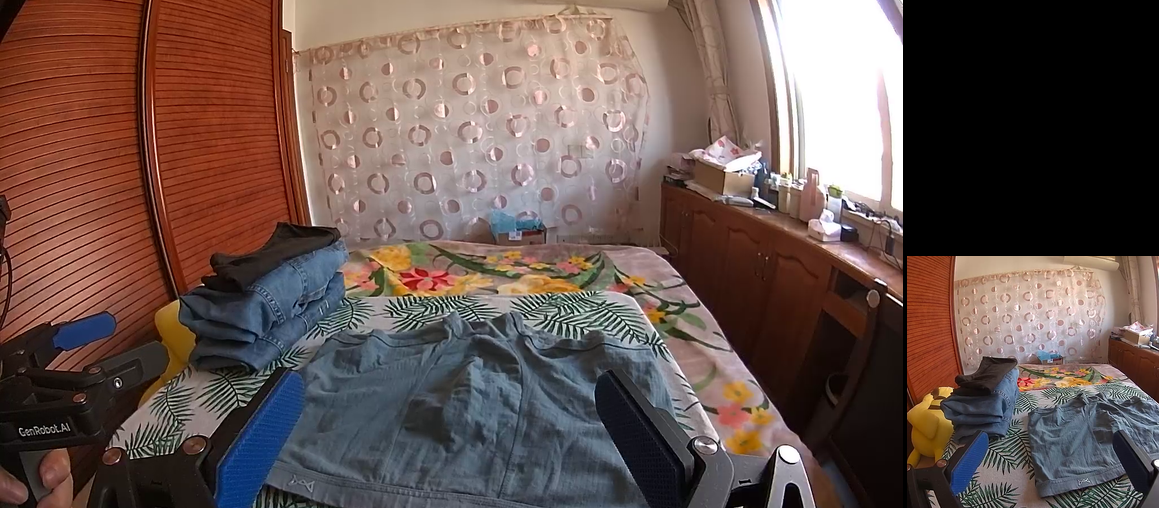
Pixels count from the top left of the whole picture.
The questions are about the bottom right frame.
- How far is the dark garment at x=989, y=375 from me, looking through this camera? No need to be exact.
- Approximately 14 inches.
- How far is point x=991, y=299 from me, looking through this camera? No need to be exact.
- Approximately 74 inches.
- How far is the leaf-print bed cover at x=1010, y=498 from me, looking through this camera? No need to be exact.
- Approximately 8 inches.
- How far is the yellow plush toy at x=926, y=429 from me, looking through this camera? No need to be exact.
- Approximately 18 inches.
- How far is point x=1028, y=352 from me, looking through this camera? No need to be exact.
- Approximately 87 inches.
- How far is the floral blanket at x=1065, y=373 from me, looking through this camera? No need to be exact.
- Approximately 55 inches.
